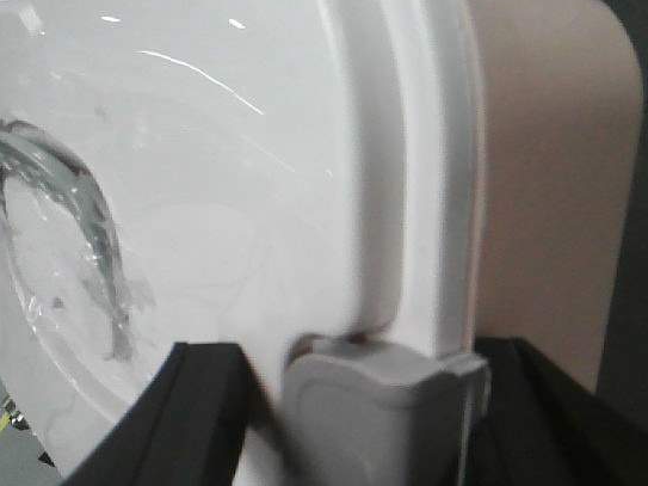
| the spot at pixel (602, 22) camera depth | 101 millimetres |
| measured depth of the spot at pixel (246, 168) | 104 millimetres |
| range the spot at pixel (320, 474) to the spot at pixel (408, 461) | 19 millimetres |
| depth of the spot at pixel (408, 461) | 80 millimetres |
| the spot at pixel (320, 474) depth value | 93 millimetres |
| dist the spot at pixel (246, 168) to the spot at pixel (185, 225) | 18 millimetres |
